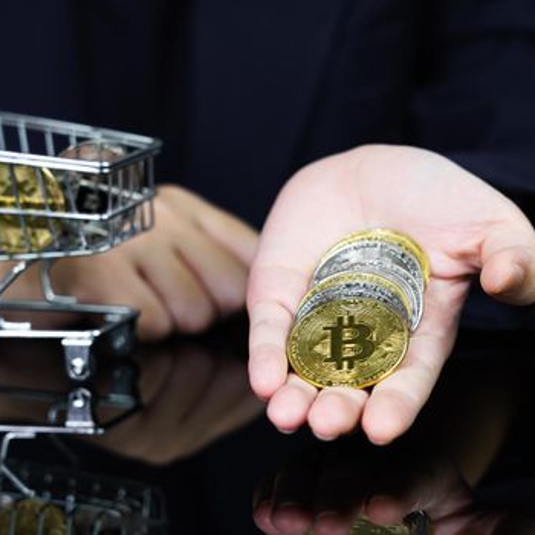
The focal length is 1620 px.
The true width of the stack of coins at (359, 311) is 3.9 cm.
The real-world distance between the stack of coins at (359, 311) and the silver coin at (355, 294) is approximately 0.6 cm.
